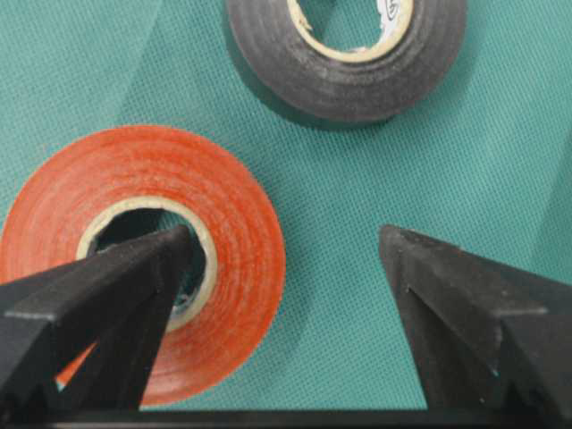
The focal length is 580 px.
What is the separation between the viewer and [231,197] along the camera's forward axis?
15.7 centimetres

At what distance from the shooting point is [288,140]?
0.179 metres

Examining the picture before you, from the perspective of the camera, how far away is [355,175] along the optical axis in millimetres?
183

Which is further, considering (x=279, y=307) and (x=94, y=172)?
(x=279, y=307)

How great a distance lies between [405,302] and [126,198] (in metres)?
0.076

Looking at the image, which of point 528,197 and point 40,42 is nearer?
point 40,42

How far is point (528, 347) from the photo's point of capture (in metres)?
0.077

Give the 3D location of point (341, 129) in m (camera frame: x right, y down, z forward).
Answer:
(0.018, -0.029, 0.177)

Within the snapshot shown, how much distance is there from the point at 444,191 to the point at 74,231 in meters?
0.113

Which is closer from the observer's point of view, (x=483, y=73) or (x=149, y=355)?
(x=149, y=355)

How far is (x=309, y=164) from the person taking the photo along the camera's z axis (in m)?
0.180

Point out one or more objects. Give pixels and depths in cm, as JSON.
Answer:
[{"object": "flat orange tape roll", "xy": [246, 256], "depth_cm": 15.8}]

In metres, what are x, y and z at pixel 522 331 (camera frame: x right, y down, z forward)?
(0.033, 0.015, 0.081)

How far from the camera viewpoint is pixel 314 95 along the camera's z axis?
6.39 inches

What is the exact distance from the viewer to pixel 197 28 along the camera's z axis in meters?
0.174

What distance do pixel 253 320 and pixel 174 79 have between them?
0.075 m

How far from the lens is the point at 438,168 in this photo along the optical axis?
0.615 feet
